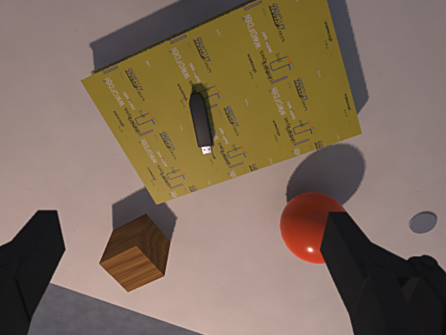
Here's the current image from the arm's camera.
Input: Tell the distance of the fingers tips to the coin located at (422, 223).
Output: 27.0 centimetres.
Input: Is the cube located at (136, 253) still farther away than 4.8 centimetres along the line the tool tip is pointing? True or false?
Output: True.
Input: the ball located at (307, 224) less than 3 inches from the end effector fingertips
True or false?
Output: False.
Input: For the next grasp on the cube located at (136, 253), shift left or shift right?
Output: Left.
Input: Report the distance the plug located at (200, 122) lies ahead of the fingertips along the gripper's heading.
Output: 11.7 centimetres.
